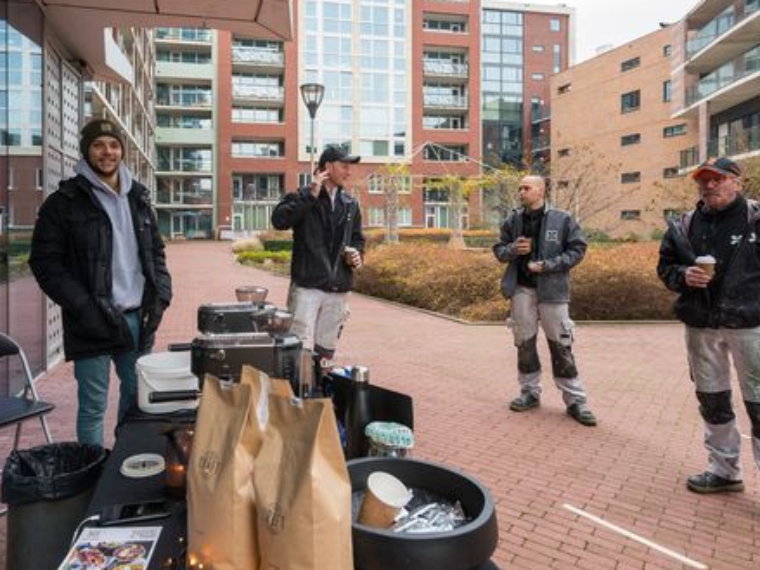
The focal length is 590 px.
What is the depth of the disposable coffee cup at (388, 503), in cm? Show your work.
Edges: (391, 474), (377, 528)
Actual size ≈ 12.5 cm
Size in pixels = √((391 − 377)² + (528 − 474)²) = 56 px
Depth = focal length × actual size ÷ size in pixels = 590 × 12.5 ÷ 56 = 131.7 cm
